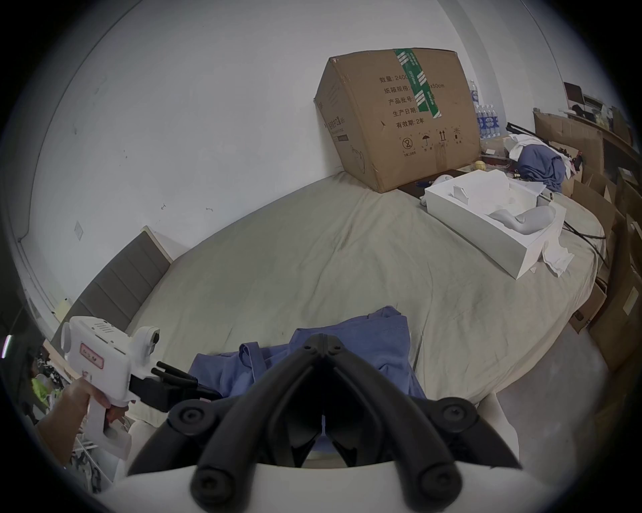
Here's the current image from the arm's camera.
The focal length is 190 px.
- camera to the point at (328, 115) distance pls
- 77.0 cm.
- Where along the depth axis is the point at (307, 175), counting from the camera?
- 112.6 cm.
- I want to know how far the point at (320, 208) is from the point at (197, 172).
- 93.8 cm.
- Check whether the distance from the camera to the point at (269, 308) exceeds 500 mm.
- No.
